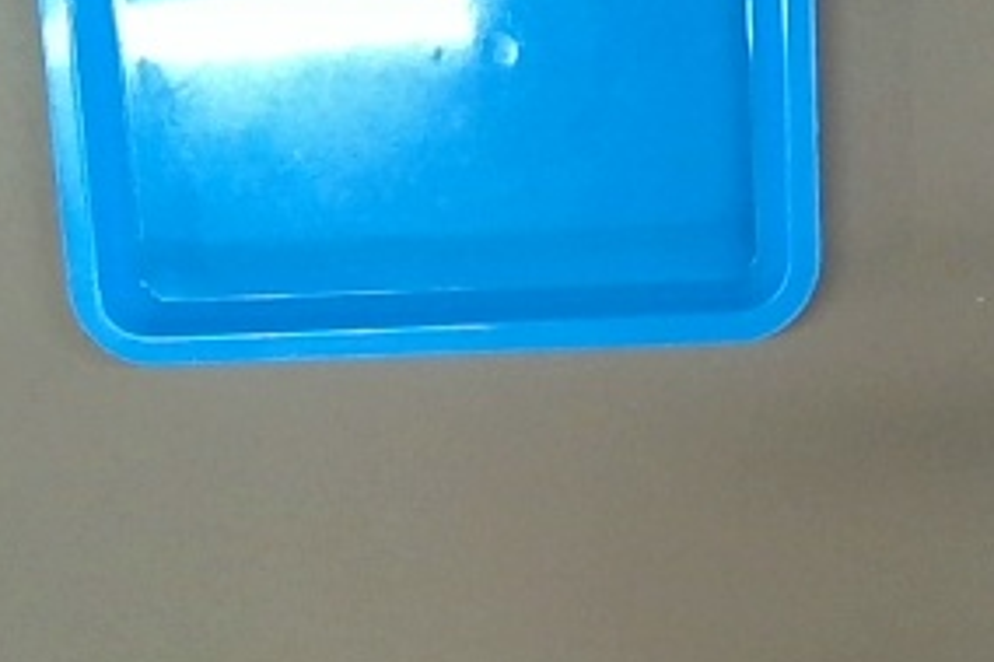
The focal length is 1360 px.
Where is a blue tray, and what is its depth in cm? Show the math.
Position in the image: (85, 152)
Edges: (47, 56), (816, 26)
Span in pixels = √((816 - 47)² + (56 - 26)²) = 770 px
Actual span ≈ 33.5 cm
Distance = focal length · actual span / span in pixels = 1360 · 33.5 / 770 = 59.2 cm
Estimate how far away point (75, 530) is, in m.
0.645
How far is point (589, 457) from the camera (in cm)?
63.8
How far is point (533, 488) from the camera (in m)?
0.640
